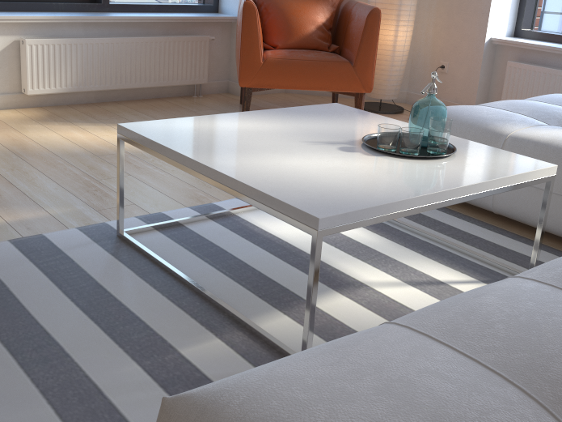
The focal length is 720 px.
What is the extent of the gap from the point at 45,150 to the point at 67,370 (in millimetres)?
2173

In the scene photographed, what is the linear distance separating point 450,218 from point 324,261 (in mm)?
821

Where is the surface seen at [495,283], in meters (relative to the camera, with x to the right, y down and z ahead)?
(0.47, 0.16, 1.59)

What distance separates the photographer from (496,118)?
10.6 feet

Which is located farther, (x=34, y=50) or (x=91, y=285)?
(x=34, y=50)

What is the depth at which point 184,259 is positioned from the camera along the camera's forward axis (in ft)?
8.36

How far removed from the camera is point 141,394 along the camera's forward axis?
69.8 inches

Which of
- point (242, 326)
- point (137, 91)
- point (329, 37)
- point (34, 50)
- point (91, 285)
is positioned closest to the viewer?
point (242, 326)

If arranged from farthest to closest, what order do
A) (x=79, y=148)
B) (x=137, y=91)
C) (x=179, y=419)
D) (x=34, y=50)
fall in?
1. (x=137, y=91)
2. (x=34, y=50)
3. (x=79, y=148)
4. (x=179, y=419)

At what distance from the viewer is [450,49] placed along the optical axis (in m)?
5.37

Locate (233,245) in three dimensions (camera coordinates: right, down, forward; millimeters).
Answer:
(-180, 128, 2706)

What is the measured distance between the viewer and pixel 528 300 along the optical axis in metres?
1.47

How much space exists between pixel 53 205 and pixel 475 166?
1.72m

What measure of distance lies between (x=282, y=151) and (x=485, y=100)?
11.2 ft

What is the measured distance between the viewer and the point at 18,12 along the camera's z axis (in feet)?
15.0

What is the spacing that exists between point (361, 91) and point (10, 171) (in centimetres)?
226

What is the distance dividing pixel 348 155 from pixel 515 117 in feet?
4.10

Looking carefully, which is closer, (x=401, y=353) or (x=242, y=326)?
(x=401, y=353)

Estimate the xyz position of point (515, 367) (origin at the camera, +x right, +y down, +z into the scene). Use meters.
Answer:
(0.39, 0.26, 1.23)

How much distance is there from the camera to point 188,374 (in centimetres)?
187

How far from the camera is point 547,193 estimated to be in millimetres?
2484

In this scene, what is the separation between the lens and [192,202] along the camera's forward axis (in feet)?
10.4

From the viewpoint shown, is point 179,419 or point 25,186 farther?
point 25,186
